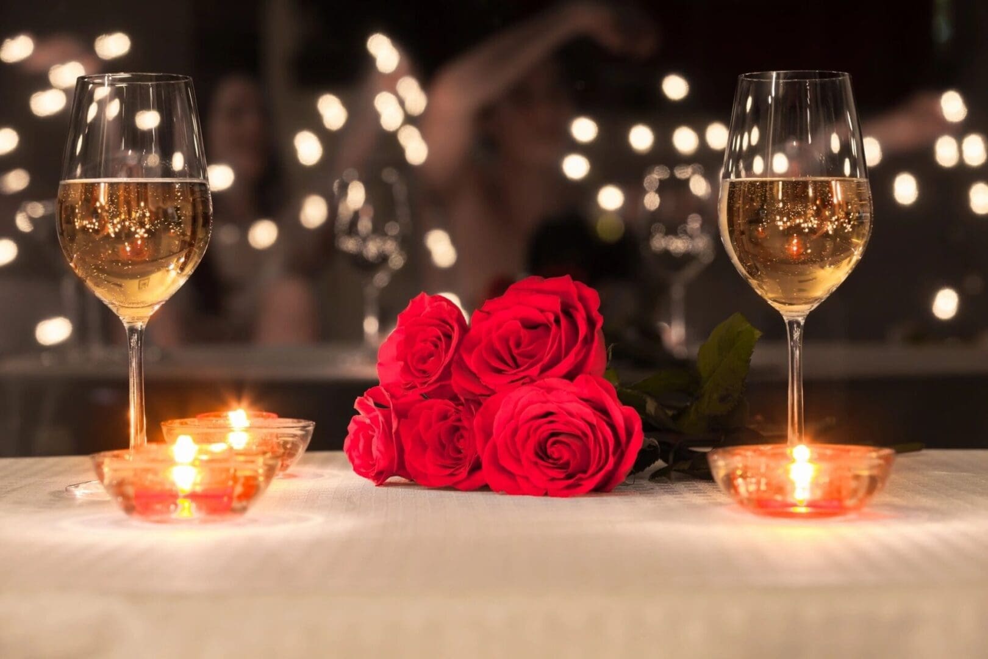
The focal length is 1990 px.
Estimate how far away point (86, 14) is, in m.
2.90
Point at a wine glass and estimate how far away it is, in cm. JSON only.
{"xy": [133, 204], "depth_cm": 97.4}
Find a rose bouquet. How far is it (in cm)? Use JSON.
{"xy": [498, 398], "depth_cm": 96.0}
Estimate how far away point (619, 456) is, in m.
0.95
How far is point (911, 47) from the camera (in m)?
2.93
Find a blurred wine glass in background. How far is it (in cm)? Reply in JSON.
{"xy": [678, 239], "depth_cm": 243.1}
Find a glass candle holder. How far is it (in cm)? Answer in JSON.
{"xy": [185, 481], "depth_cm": 87.4}
